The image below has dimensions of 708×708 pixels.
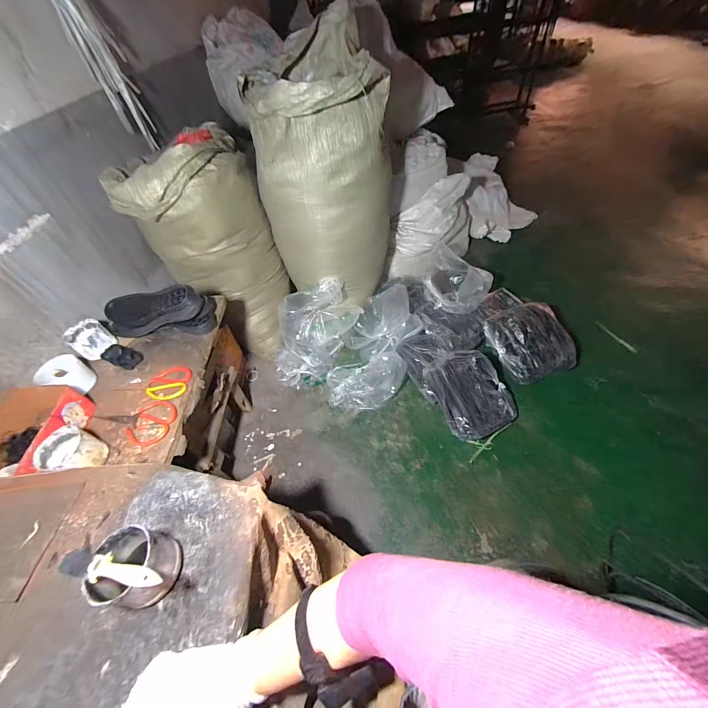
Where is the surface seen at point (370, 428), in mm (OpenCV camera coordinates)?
(65, 291, 1190)

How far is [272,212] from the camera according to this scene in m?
1.143

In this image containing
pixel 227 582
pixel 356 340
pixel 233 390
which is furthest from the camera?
pixel 356 340

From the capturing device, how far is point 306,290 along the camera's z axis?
4.172ft

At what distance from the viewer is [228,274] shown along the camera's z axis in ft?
3.763

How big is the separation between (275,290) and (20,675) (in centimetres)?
119.5

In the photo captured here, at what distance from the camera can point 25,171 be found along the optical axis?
2.365 feet

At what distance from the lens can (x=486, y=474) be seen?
1027 millimetres

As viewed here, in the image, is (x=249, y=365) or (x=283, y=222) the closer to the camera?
(x=283, y=222)

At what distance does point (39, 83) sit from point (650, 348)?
240.5 centimetres

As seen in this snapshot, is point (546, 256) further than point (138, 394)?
Yes

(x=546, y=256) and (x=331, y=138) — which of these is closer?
(x=331, y=138)

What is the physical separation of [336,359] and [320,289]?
1.123 ft

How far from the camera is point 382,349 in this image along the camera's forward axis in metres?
1.295

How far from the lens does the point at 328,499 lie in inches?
40.29

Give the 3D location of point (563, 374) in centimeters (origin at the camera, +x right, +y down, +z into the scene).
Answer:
(82.1, 7.9, 118.5)

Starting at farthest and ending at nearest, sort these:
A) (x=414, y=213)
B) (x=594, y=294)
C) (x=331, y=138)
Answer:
(x=594, y=294) → (x=414, y=213) → (x=331, y=138)

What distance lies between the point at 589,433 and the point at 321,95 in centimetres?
139.5

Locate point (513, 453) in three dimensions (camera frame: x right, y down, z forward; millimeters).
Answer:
(588, 368, 1117)

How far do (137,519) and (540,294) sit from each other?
86.13 inches

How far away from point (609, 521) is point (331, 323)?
1.143 metres

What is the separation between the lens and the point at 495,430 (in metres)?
1.077

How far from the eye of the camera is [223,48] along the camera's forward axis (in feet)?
5.733
